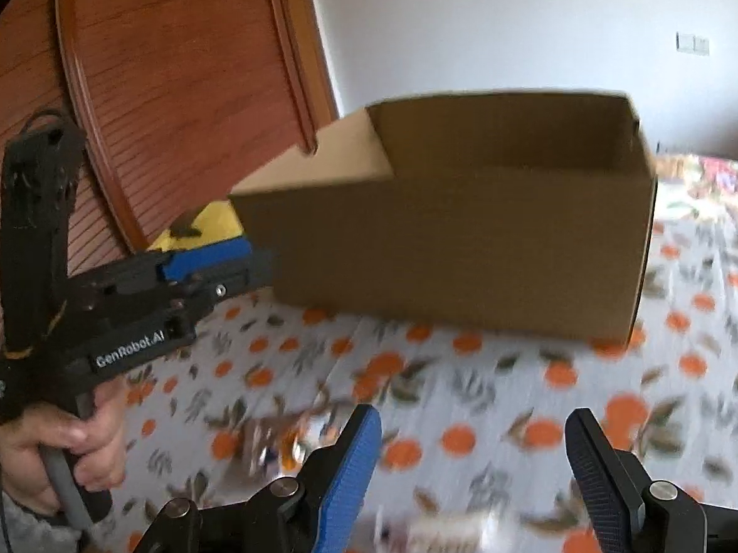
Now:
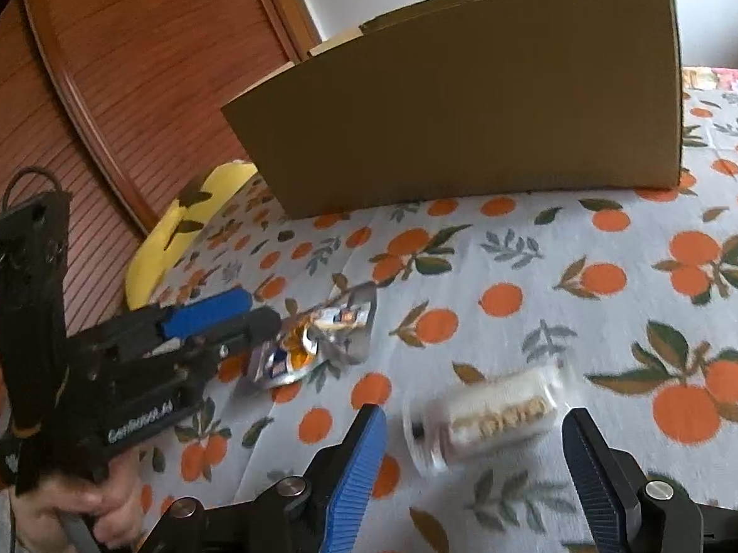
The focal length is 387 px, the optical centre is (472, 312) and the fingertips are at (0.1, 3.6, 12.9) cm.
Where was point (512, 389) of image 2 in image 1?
[457, 525]
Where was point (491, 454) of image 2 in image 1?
out of view
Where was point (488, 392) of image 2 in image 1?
[439, 524]
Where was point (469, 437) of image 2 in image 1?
out of view
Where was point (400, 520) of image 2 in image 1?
out of view
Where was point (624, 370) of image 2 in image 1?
[546, 517]
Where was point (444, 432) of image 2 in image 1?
[402, 546]
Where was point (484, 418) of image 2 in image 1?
[433, 544]
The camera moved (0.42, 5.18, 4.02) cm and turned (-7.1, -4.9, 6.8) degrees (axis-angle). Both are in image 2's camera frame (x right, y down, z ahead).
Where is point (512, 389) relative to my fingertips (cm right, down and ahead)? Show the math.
Match in image 1: (457, 525)
Lens distortion: too large to triangulate
Depth by eye ~ 13.1 cm
Right of the camera = (x - centre x) * depth / focal length = (512 - 472) * 13.1 / 387 = 1.4 cm
Down from the camera = (y - centre y) * depth / focal length = (389 - 312) * 13.1 / 387 = 2.6 cm
From the fingertips = (right, down, depth) - fingertips = (1.4, 2.6, 13.1) - (0.1, 3.6, 12.9) = (1.3, -1.0, 0.2) cm
Would closing now pinch that exact spot? yes
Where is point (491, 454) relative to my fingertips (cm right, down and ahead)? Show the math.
Match in image 1: out of view, so can't triangulate
Depth by eye ~ 13.3 cm
Right of the camera ~ 0.7 cm
Down from the camera ~ 5.1 cm
From the fingertips = (right, down, depth) - fingertips = (0.7, 5.1, 13.3) - (0.1, 3.6, 12.9) = (0.6, 1.5, 0.4) cm
Would closing now pinch that exact spot? maybe
